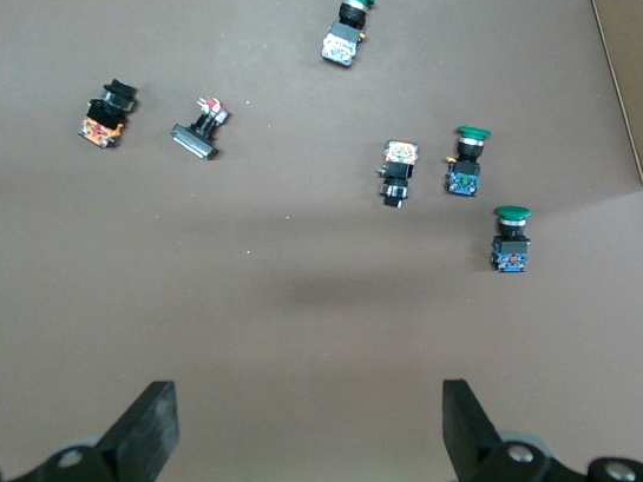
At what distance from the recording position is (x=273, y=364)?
62.0cm

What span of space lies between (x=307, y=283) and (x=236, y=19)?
327mm

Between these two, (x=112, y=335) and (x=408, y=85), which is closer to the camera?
(x=408, y=85)

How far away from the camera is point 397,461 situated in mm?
651

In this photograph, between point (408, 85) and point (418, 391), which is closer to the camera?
point (408, 85)

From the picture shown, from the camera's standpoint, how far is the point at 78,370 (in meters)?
0.632

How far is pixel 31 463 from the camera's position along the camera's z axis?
0.671m

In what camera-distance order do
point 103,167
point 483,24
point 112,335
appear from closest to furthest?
point 483,24 < point 103,167 < point 112,335

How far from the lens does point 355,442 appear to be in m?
0.645

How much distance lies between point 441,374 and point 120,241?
45.6 cm

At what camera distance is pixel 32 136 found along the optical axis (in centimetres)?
55.8

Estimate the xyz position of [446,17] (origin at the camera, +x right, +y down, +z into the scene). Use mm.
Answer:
(143, -256, 509)

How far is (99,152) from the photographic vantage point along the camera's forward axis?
1.838 ft

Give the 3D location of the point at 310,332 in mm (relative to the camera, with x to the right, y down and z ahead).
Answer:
(-14, 122, 607)

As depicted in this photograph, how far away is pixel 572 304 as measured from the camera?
586 mm

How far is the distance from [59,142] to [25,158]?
4.9cm

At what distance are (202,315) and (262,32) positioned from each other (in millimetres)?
360

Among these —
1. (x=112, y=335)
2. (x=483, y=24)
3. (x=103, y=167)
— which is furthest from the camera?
(x=112, y=335)

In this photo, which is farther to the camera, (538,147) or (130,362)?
(130,362)

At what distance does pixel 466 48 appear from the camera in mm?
517

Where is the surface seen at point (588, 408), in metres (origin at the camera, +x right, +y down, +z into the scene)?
(0.370, 0.233, 0.621)

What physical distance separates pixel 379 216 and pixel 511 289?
19.8 centimetres

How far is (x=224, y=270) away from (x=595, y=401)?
0.536m
